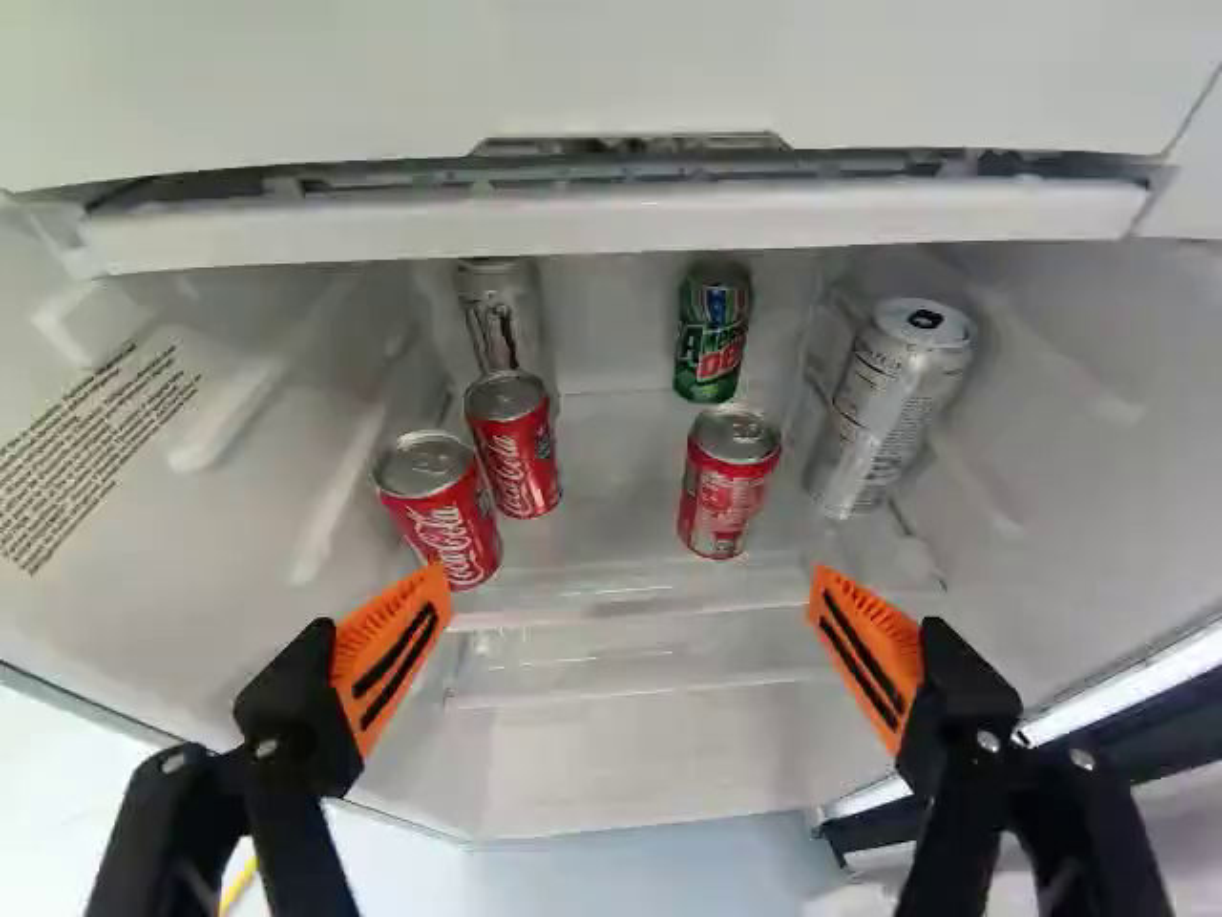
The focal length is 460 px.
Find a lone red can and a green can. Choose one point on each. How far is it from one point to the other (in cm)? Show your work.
Lone red can: at (730, 486), depth ≈ 27.5 cm
Green can: at (711, 335), depth ≈ 39.8 cm
Gap in the image plane ≈ 13.0 cm
Depth gap = 39.8 − 27.5 = 12.3 cm
Total distance = √(gap in the image plane² + depth gap²) = √(13.0² + 12.3²) = 17.9 cm
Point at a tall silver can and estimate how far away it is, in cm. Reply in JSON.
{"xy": [890, 409], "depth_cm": 27.9}
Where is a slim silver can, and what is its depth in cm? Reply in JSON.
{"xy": [503, 318], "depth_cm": 34.4}
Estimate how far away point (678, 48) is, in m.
0.10
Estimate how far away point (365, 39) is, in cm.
9.6
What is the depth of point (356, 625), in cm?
13.5
